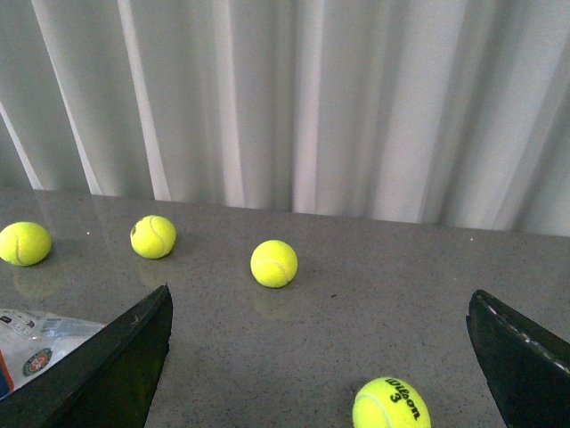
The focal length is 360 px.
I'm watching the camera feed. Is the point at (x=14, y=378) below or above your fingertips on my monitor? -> The point at (x=14, y=378) appears below the fingertips in the shot.
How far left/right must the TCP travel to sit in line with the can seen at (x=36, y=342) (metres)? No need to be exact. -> Just about 0.25 m to the left.
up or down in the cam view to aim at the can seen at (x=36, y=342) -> Needs to go down.
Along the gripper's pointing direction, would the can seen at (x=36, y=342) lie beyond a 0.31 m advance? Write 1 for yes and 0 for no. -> 0
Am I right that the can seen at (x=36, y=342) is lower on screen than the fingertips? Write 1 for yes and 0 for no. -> 1.
